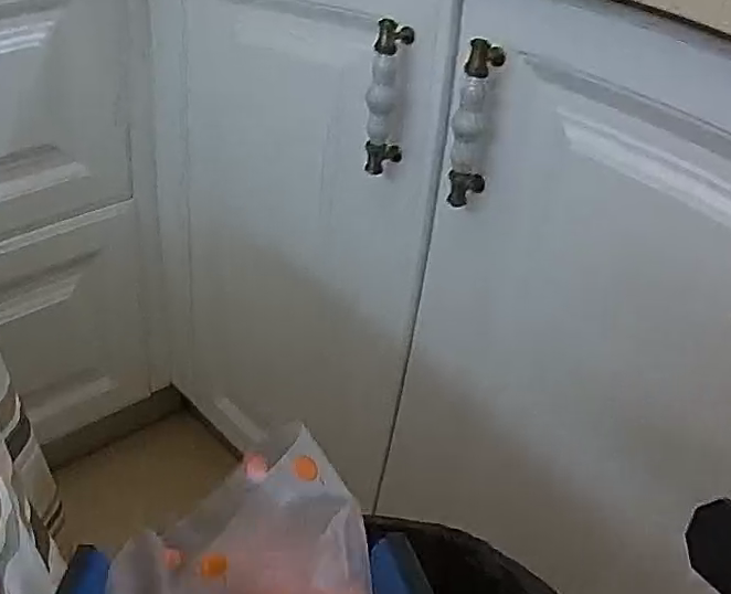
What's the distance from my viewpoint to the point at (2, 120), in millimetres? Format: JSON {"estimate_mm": 608}
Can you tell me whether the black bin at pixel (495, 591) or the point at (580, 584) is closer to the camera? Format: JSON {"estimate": "black bin at pixel (495, 591)"}
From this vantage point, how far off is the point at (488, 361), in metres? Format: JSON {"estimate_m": 0.517}
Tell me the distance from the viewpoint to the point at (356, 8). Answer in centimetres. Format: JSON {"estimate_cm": 48.7}
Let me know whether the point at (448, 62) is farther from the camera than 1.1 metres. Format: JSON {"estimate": false}
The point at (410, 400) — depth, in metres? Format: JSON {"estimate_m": 0.597}
